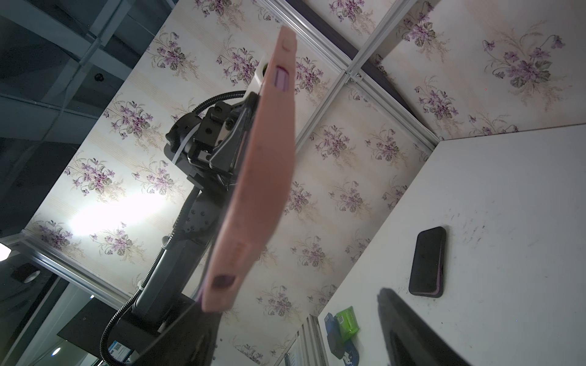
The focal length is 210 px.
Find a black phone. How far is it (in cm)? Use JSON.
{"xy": [426, 281], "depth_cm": 43.1}
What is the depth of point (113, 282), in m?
0.69
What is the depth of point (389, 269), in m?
0.56
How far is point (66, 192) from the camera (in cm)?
64.9
